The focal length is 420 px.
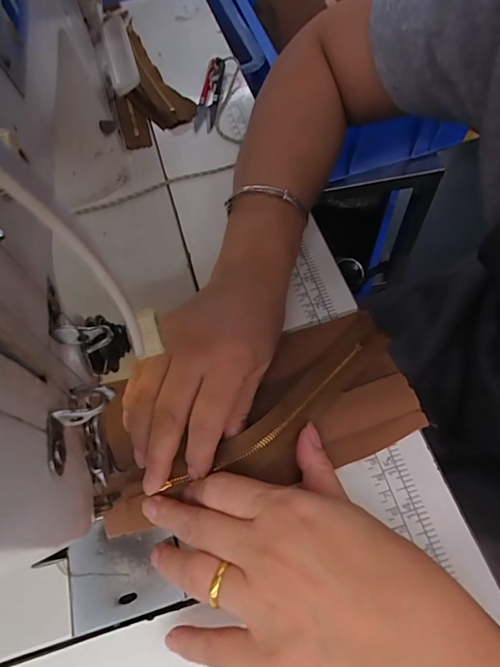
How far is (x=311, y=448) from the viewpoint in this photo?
25.4 centimetres

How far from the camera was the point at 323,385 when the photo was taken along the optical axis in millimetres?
283

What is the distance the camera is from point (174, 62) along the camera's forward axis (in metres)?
0.58

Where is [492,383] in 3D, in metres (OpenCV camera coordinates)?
(0.247, 0.051, 0.423)

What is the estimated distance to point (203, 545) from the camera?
21.0 cm

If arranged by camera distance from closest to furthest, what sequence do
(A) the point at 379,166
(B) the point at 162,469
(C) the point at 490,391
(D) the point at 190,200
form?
1. (B) the point at 162,469
2. (D) the point at 190,200
3. (C) the point at 490,391
4. (A) the point at 379,166

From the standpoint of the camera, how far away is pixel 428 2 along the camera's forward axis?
0.26 meters

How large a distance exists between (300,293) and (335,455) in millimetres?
125

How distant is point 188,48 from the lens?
0.57 metres

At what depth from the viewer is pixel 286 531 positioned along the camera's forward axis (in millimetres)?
196

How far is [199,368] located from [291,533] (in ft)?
0.32

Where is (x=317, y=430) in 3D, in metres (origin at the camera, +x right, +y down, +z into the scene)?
(0.044, 0.063, 0.267)

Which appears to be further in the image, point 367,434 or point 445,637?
point 367,434

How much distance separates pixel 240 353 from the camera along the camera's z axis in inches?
9.22

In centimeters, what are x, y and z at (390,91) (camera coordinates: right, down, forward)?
(10.4, -17.9, 30.7)

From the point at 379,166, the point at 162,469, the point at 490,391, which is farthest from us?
the point at 379,166

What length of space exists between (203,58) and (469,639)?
2.316ft

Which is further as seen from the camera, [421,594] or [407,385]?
[407,385]

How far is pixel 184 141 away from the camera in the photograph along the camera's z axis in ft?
1.37

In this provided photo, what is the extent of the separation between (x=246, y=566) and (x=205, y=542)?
1.04 inches

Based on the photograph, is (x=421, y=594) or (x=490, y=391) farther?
(x=490, y=391)

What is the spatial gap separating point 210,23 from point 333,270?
17.12 inches

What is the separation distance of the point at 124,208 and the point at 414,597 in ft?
1.16
